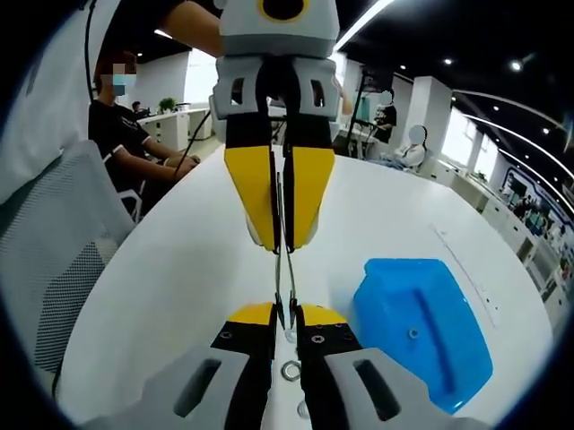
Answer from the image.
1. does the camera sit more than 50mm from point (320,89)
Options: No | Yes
Yes
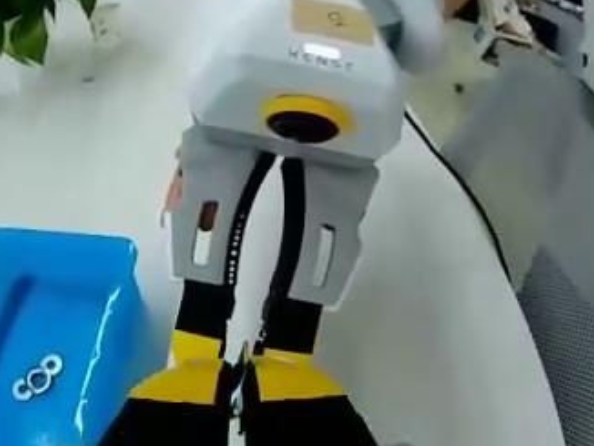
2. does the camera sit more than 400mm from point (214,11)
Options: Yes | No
Yes
